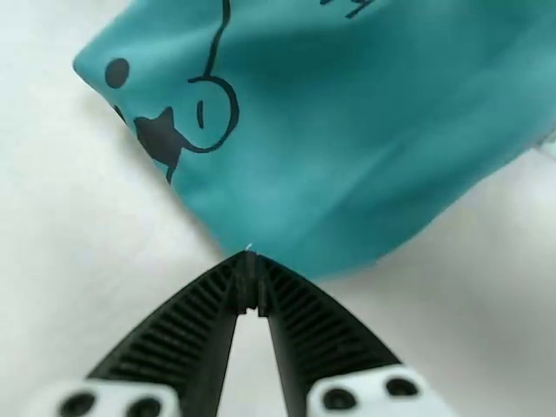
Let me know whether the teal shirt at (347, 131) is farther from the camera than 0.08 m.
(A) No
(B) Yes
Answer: B
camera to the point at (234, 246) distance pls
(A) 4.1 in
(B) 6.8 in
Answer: B
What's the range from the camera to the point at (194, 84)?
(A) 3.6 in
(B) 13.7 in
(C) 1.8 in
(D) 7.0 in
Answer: D
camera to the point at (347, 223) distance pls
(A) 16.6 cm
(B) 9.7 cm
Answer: A
